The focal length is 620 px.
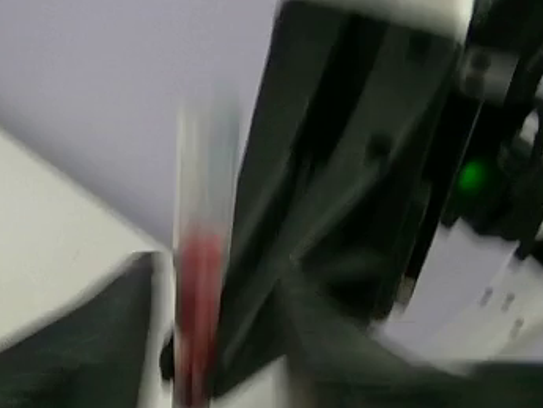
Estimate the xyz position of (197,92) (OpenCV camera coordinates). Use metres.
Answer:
(-0.102, -0.152, 0.840)

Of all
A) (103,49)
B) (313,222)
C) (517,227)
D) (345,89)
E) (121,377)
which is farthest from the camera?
(103,49)

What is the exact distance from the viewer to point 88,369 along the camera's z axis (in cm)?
8.5

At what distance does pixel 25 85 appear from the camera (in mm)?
926

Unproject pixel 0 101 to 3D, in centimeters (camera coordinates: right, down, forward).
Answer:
(-42.7, -16.1, 95.1)

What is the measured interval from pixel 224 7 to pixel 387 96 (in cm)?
66.1

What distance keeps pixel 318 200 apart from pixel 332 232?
0.011 m

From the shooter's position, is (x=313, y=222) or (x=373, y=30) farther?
(x=373, y=30)

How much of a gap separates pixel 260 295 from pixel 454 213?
7.30 inches

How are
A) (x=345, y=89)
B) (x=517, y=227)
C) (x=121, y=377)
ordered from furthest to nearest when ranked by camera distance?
(x=517, y=227), (x=345, y=89), (x=121, y=377)

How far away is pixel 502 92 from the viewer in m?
0.196

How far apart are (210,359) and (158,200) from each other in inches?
30.78

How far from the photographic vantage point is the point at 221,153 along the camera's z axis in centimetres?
10.7

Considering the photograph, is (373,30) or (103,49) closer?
(373,30)

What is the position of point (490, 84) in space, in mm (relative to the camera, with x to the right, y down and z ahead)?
(68, -37, 196)

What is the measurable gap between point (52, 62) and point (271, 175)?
82.1 cm

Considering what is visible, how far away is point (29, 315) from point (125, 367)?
59.0 cm

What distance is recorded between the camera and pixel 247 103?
821 mm

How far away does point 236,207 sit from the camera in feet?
0.556

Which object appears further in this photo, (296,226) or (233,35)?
(233,35)

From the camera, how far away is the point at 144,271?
0.130 metres

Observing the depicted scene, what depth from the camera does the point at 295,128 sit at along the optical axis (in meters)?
0.178

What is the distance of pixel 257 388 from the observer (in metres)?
0.739
